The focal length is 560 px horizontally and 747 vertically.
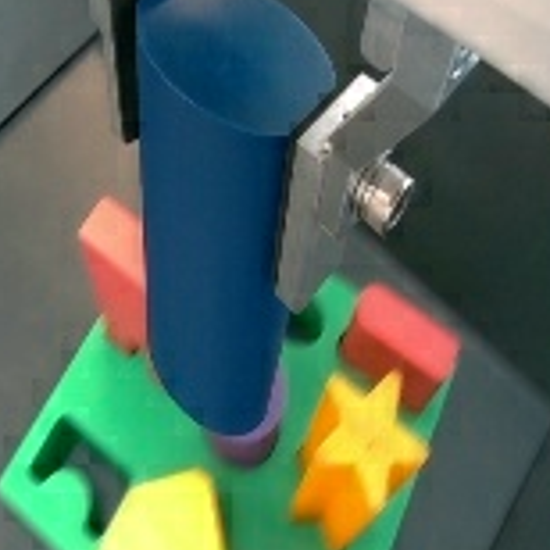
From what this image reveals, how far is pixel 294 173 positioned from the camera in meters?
0.12

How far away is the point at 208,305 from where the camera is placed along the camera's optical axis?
0.513 feet

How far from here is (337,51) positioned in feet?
1.47

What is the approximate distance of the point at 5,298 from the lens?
44.7 cm

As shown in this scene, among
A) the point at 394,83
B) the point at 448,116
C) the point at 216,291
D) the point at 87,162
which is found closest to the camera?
the point at 394,83

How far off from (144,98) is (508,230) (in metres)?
0.35

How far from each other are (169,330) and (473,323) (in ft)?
1.17

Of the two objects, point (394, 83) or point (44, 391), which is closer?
point (394, 83)

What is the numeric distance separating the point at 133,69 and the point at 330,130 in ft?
0.21

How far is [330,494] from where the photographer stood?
12.48 inches

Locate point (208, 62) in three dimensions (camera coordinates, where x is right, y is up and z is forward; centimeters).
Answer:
(-1.6, 3.7, 13.1)

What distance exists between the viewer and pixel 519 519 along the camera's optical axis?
41.6 centimetres

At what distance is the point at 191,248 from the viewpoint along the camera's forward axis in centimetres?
14.6

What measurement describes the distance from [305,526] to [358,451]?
102 millimetres

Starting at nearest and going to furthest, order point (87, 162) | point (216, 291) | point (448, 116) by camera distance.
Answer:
point (216, 291), point (448, 116), point (87, 162)

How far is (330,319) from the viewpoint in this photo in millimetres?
413

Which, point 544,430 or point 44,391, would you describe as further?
point 544,430

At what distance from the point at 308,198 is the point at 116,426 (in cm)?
28.5

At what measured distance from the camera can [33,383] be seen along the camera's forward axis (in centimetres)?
42.3

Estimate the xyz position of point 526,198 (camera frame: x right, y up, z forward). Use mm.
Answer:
(169, 39, 407)

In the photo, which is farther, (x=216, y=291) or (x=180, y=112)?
(x=216, y=291)

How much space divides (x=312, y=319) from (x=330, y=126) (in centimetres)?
32.1

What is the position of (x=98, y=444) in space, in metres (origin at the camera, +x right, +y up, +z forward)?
(-0.121, -0.088, 0.368)
